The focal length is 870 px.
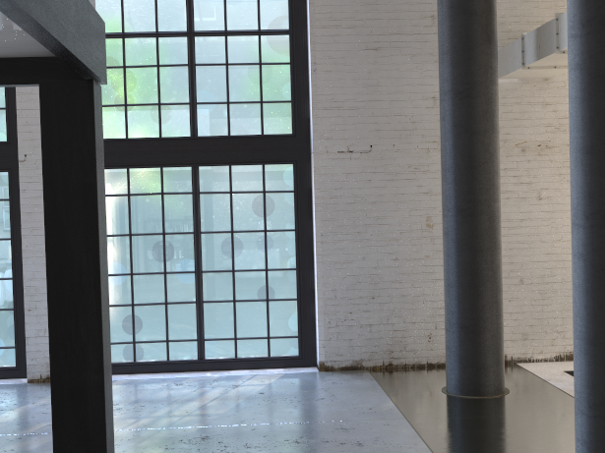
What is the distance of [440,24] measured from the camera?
26.0ft

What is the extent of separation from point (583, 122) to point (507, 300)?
4701mm

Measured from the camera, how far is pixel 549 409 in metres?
7.34

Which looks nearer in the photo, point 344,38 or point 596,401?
point 596,401

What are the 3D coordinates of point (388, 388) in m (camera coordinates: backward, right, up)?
(-8.26, 0.81, -1.53)

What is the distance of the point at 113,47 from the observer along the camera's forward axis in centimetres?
920

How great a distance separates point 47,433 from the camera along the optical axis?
272 inches

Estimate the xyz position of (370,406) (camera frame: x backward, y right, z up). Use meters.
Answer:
(-7.59, 0.59, -1.56)

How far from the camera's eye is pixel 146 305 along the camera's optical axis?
9.30 m

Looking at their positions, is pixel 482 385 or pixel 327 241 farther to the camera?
pixel 327 241

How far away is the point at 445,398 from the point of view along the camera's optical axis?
25.6 feet

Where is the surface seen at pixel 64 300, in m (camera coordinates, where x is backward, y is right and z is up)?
(-2.55, -0.70, -0.22)

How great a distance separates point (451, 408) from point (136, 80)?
469cm

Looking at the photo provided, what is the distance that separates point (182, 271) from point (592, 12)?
5.63 meters

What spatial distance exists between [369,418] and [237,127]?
362 cm

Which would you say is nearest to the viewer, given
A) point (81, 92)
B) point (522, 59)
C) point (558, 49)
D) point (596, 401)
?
point (81, 92)

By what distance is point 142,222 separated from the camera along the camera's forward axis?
928 cm

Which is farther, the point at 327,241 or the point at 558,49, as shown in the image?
the point at 327,241

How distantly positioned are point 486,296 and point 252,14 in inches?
154

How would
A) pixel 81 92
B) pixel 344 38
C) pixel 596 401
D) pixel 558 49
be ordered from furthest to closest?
pixel 344 38, pixel 558 49, pixel 596 401, pixel 81 92

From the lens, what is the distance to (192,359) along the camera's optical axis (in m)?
9.36

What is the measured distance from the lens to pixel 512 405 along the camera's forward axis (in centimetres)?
751

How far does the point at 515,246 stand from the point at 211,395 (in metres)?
3.57
